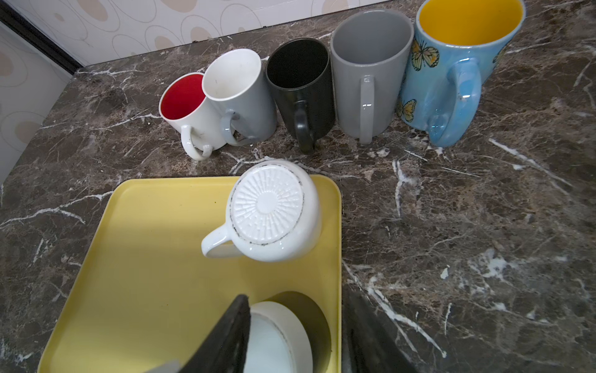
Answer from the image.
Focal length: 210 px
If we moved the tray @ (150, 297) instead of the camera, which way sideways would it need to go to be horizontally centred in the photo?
right

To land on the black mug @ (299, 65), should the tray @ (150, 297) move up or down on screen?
up

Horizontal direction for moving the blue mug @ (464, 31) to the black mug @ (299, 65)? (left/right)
left

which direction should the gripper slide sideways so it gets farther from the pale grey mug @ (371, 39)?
left

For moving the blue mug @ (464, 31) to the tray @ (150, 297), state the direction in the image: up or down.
down

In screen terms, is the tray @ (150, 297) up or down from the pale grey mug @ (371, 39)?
down

